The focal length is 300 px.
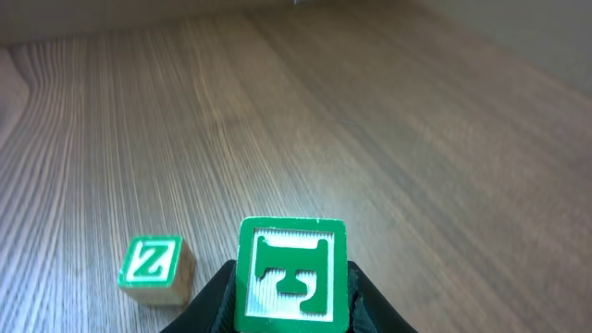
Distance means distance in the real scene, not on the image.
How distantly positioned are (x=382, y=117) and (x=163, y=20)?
1.181ft

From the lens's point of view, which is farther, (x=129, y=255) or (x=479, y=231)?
(x=479, y=231)

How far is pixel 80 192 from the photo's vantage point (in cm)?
23.4

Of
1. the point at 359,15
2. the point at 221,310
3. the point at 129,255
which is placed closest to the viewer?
the point at 221,310

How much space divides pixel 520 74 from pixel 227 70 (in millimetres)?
337

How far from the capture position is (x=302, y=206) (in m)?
0.22

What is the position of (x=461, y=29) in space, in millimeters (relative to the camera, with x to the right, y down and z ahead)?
(236, -192, 418)

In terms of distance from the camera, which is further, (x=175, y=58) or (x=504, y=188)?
(x=175, y=58)

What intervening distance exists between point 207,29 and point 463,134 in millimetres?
355

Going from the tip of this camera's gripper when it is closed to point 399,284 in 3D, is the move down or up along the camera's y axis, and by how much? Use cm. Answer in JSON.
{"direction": "down", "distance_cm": 3.9}

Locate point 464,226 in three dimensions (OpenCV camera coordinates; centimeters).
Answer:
(12.2, 4.3, 21.2)

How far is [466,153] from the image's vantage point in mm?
259

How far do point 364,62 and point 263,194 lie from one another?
223 mm

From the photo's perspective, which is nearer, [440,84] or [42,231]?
[42,231]

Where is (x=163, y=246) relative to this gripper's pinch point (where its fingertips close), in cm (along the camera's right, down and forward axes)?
(-7.4, 1.1, 7.5)

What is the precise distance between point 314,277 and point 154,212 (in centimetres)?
17.8

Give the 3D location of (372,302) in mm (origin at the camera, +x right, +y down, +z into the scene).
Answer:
(18, 31, 67)

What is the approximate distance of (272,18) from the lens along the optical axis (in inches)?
17.49

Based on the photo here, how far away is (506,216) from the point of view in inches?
8.52

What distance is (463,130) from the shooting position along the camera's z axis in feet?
0.91

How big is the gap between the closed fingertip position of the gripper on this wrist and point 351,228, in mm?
124

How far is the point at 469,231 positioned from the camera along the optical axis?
0.685ft

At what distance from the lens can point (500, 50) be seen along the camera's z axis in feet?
1.24

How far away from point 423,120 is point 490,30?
21.7cm

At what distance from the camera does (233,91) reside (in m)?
0.32

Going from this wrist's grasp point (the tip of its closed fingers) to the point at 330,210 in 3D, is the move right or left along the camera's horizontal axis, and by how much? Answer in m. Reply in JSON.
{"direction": "right", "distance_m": 0.028}

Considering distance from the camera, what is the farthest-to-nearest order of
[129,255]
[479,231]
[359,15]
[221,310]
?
1. [359,15]
2. [479,231]
3. [129,255]
4. [221,310]
